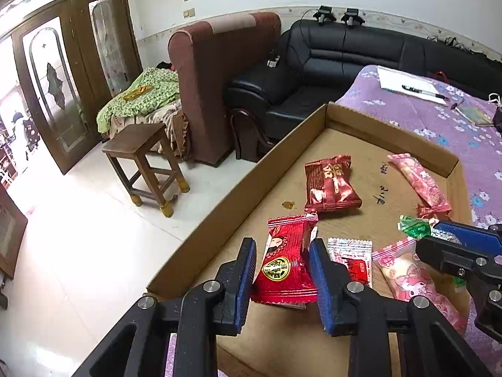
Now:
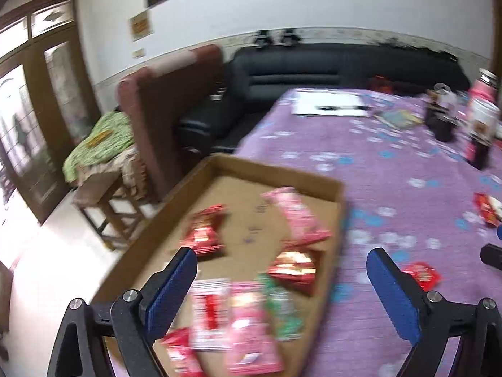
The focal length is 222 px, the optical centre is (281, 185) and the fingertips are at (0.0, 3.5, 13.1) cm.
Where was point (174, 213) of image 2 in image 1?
[283, 161]
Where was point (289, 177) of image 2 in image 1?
[411, 142]
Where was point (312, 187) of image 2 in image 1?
[430, 158]
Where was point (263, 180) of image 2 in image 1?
[377, 142]
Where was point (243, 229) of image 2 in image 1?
[372, 188]
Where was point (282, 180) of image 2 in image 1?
[404, 144]
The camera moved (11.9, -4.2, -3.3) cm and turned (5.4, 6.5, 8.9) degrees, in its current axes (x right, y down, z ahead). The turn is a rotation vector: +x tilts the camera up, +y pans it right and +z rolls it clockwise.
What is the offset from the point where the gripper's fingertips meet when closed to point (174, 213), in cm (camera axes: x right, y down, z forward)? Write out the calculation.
Match in image 1: (283, 161)
Lens distortion: too large to triangulate
Estimated depth ≈ 26.8 cm
Right of the camera ≈ -14.3 cm
Down from the camera ≈ 3.6 cm
From the fingertips = (right, down, depth) - fingertips = (-14.3, 3.6, 26.8) - (0.0, 3.5, 13.1) = (-14.3, 0.1, 13.7) cm
If I closed now, would that point be between the fingertips? no
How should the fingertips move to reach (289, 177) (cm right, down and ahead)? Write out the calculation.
Match in image 1: (411, 142)
Lens distortion: too large to triangulate
Estimated depth ≈ 30.6 cm
Right of the camera = (x - centre x) × depth / focal length = (289 - 281) × 30.6 / 222 = 1.1 cm
Down from the camera = (y - centre y) × depth / focal length = (177 - 185) × 30.6 / 222 = -1.1 cm
From the fingertips = (right, down, depth) - fingertips = (1.1, -1.1, 30.6) - (0.0, 3.5, 13.1) = (1.1, -4.6, 17.5) cm
If I closed now, would that point be between the fingertips? no
